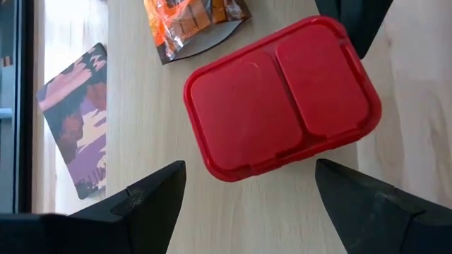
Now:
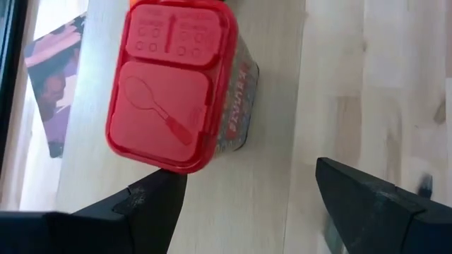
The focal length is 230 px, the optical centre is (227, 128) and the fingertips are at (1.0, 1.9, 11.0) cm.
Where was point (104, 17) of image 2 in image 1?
[128, 61]
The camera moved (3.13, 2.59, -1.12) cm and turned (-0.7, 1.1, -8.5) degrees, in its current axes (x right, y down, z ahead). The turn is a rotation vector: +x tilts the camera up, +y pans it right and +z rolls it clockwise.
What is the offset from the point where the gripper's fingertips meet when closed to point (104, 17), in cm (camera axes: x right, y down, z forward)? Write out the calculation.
Match in image 1: (128, 61)
Lens distortion: small
Without the rotation = (128, 61) rotated by (0.7, -1.1, 8.5) degrees = (134, 43)
Shift in x = 134 − 104 = 30 px
Pixels from centre = 134 − 227 = -93 px
Depth = (focal length × move right − pixels from centre × move ahead) / shift = (230 × 3.13 − (-93) × (-1.12)) / 30 = (719.9 − 104.16) / 30 = 615.74 / 30 = 20.5 cm
Right of the camera ≈ -11.1 cm
Down from the camera ≈ -10.0 cm
Offset = (right, down, depth) − fingertips = (-11.1, -10.0, 20.5) − (1.0, 1.9, 11.0) = (-12.1, -11.9, 9.5) cm
If I closed now, would that point be between the fingertips? no
